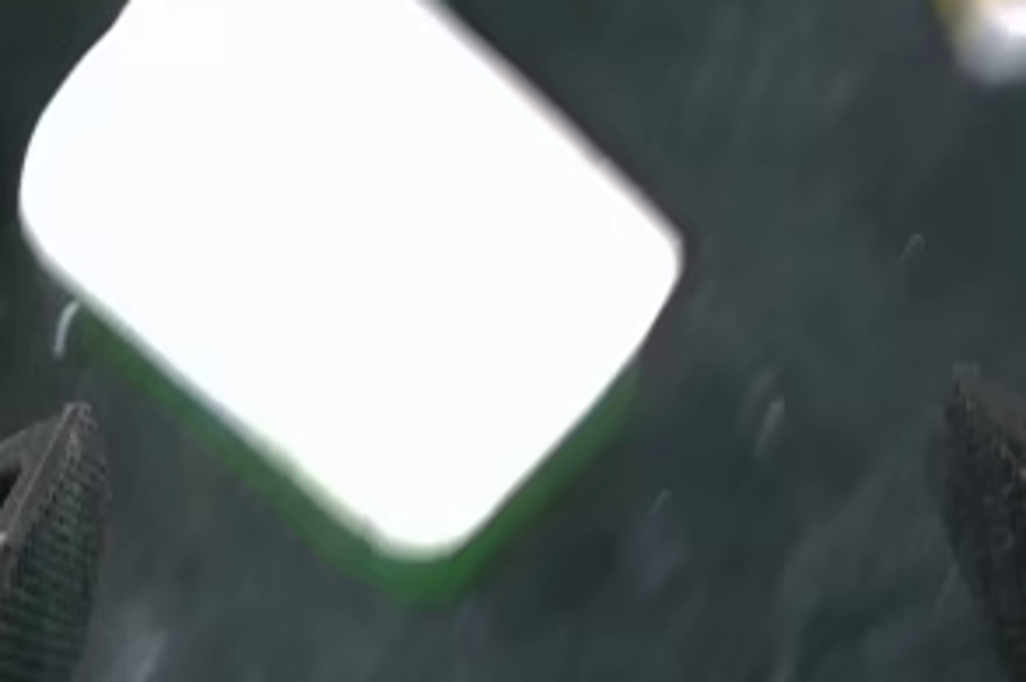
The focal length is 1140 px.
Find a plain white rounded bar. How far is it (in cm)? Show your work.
Position in the image: (355, 222)
Endpoints: (119, 12), (578, 454)
Size in the image = √((578 - 119)² + (454 - 12)²) = 637 px
Real size ≈ 9.6 cm
Depth = focal length · real size / size in the image = 1140 · 9.6 / 637 = 17.2 cm
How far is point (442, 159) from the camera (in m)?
0.16
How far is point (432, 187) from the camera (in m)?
0.16
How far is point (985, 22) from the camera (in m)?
0.18
